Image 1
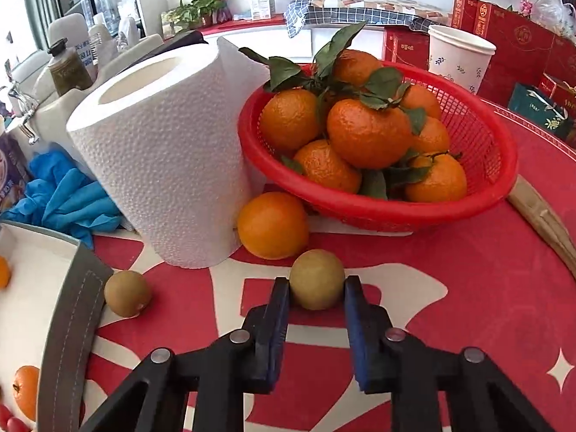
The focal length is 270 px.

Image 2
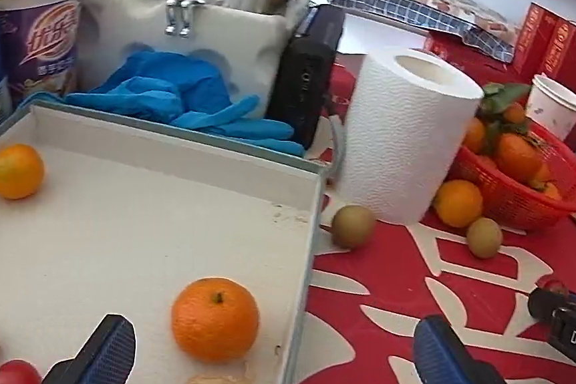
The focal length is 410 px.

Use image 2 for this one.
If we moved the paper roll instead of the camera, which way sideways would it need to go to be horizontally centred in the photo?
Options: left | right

left

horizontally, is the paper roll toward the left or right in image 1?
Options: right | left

left

